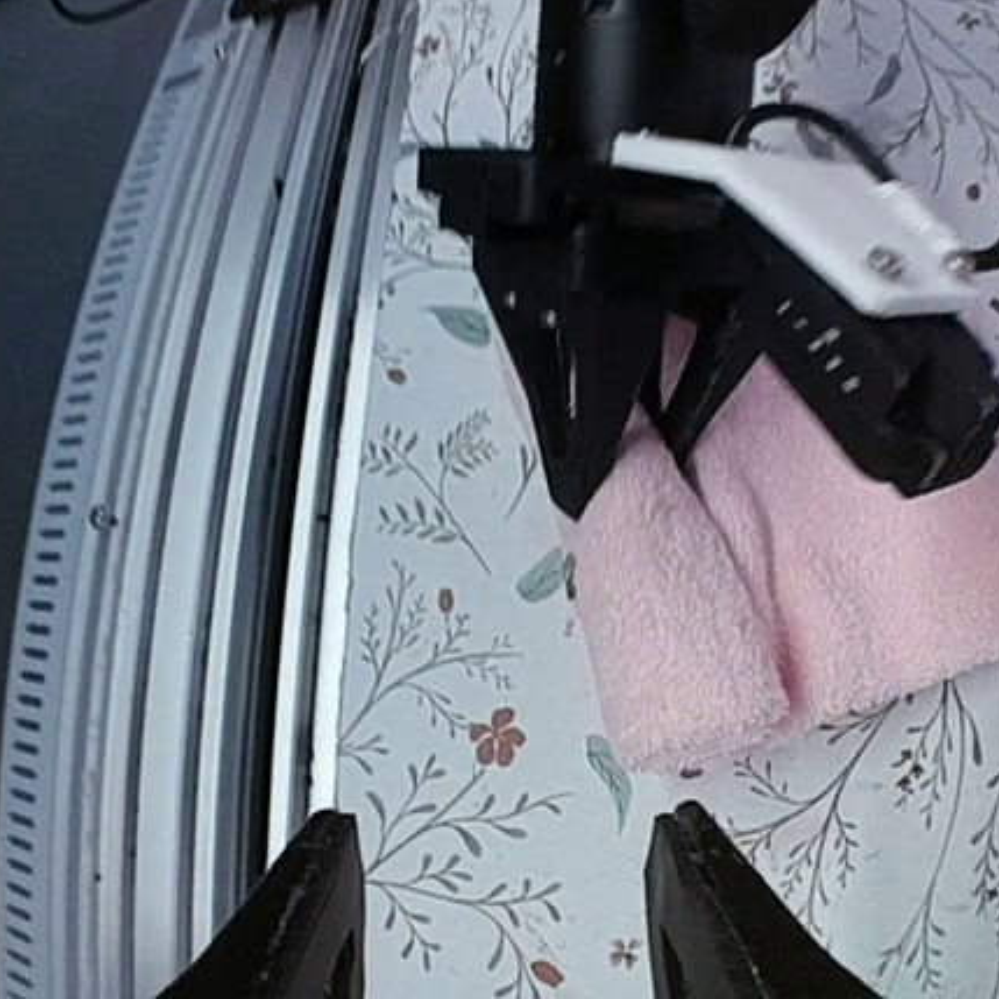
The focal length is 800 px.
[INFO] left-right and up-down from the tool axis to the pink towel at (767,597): Right: 8 cm; down: 5 cm.
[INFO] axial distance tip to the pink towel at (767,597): 11 cm.
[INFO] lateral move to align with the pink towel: Right: 8 cm.
